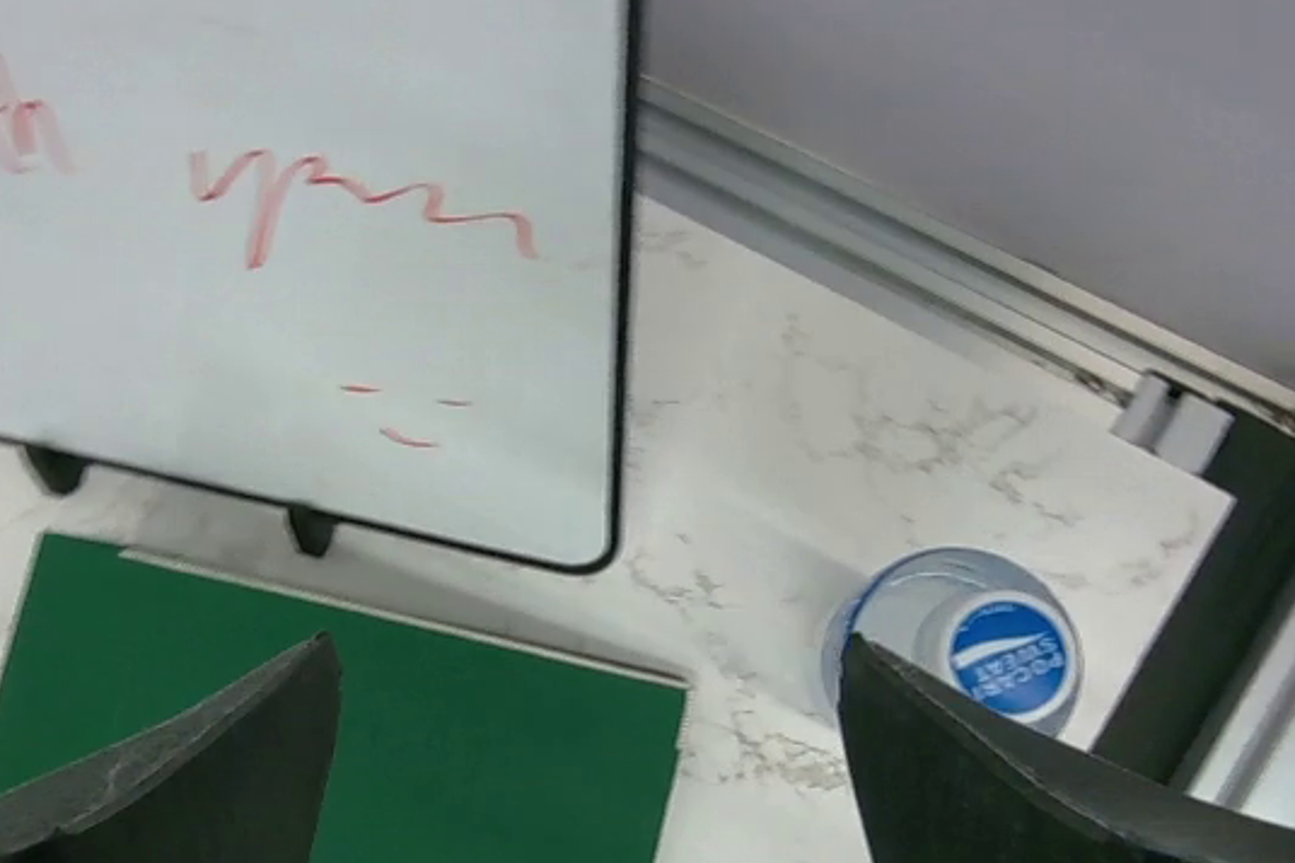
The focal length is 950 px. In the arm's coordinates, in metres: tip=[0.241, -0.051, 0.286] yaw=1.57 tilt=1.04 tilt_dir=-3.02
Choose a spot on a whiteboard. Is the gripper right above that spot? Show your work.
Whiteboard: pixel (242, 218)
Going straight down, the gripper lands at: (716, 682)
Gap right in the image ≈ -0.149 m
Gap up in the image ≈ 0.160 m
Image right, in the arm's axes = (cos(yaw), sin(yaw)) = (cos(1.57), sin(1.57)) = (0.001, 1.000)
Image up, in the arm's axes = (-sin(yaw), cos(yaw)) = (-1.000, 0.001)
Move = gap right * image right + gap up * image up = -0.149 * (0.001, 1.000) + 0.160 * (-1.000, 0.001) = (-0.160, -0.149) m
New position = tip + move = (0.241, -0.051) + (-0.160, -0.149) = (0.081, -0.200) m
Length of the move = sqrt((-0.160)^2 + (-0.149)^2) = 0.219 m
Lined up (within 0.02 m)? 0.219 >= 0.02, so no
